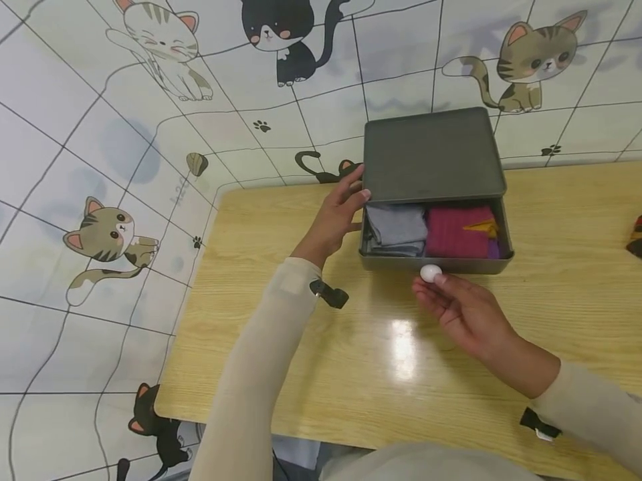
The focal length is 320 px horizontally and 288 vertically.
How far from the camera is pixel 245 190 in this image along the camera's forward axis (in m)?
0.84

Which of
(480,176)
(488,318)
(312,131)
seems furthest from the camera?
(312,131)

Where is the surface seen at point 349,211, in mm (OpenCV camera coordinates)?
(42, -48, 466)

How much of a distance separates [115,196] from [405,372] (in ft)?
1.94

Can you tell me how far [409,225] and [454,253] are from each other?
0.267 feet

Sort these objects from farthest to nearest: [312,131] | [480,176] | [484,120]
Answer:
[312,131]
[484,120]
[480,176]

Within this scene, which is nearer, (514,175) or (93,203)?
(93,203)

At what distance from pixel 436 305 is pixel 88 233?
0.54 m

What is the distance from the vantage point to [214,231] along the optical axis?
77.7 centimetres

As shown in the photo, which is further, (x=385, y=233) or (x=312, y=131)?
(x=312, y=131)

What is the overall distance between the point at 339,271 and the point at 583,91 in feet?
1.78

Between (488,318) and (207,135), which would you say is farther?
(207,135)

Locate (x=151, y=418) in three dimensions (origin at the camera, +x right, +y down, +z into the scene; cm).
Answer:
(-30.9, 36.1, 57.1)

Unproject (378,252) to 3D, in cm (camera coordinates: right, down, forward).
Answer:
(8.9, 2.1, 49.5)

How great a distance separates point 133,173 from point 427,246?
0.52 meters

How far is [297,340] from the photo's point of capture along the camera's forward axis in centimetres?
42.9

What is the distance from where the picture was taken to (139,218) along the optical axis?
1.895 ft

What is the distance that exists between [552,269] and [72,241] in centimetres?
79.0

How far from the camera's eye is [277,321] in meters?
0.41

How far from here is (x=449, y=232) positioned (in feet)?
1.50

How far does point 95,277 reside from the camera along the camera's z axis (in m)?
0.49

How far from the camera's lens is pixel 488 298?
41.7 centimetres

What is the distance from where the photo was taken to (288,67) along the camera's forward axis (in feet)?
1.70
